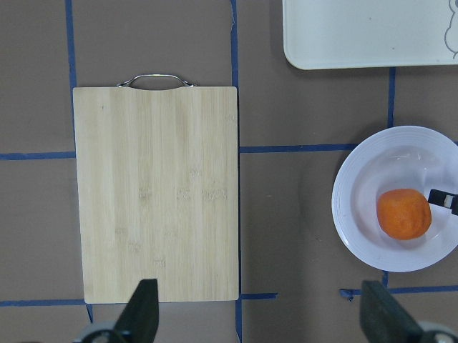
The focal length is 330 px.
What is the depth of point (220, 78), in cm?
50.5
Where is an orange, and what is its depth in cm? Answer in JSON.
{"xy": [403, 209], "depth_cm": 47.4}
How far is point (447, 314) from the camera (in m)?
0.559
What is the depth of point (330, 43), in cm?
49.9
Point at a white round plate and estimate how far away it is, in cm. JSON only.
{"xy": [416, 157], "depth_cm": 50.9}
